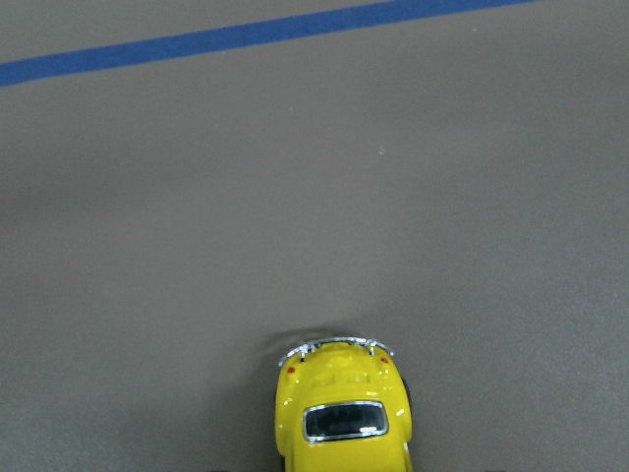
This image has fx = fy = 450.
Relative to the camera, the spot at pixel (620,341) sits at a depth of 18.4 cm.
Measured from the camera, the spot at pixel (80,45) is 20.7 cm away.
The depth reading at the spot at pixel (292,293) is 18.8 cm.
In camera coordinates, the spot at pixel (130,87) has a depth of 20.3 cm.
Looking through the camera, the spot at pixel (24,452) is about 18.0 cm away.
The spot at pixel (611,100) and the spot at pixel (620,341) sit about 10.4 cm from each other.
